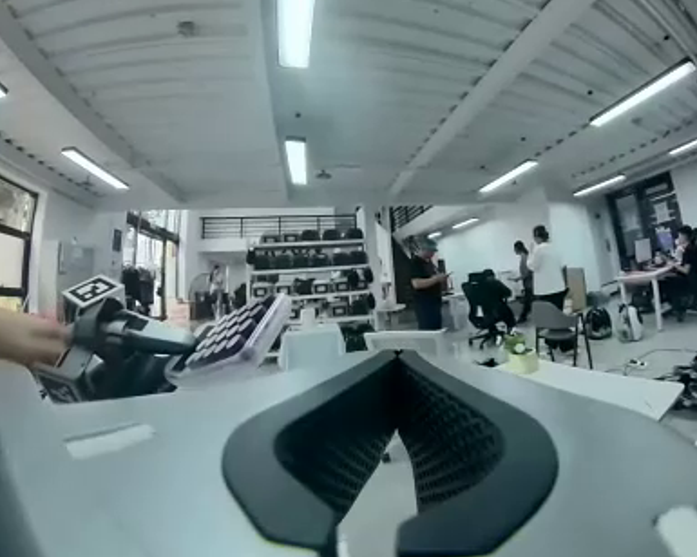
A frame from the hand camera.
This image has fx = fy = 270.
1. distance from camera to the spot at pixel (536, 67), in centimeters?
About 162.2 centimeters
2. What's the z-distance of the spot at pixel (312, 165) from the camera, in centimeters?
About 384.7 centimeters
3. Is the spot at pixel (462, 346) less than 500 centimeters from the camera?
Yes
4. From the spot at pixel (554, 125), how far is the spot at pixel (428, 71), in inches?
About 83.5 inches
